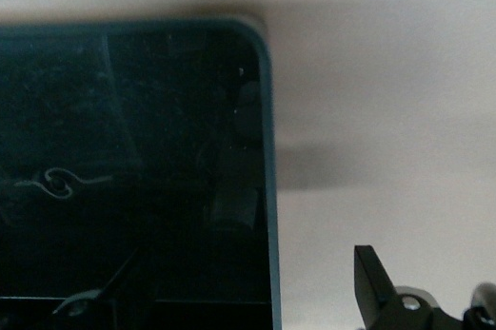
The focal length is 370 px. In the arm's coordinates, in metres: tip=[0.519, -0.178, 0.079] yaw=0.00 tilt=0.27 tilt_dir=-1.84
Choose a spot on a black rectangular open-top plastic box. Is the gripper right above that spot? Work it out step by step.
Black rectangular open-top plastic box: pixel (123, 133)
Spot straight below the gripper: (266, 190)
Gap right in the image ≈ -0.075 m
Gap up in the image ≈ 0.038 m
Image right, in the arm's axes = (cos(yaw), sin(yaw)) = (cos(0.00), sin(0.00)) = (1.000, 0.000)
Image up, in the arm's axes = (-sin(yaw), cos(yaw)) = (0.000, 1.000)
Move = gap right * image right + gap up * image up = -0.075 * (1.000, 0.000) + 0.038 * (0.000, 1.000) = (-0.075, 0.038) m
Target = tip + move = (0.519, -0.178) + (-0.075, 0.038) = (0.444, -0.140) m
Distance to move = sqrt((-0.075)^2 + 0.038^2) = 0.084 m
Lined up (within 0.02 m)? 0.084 >= 0.02, so no
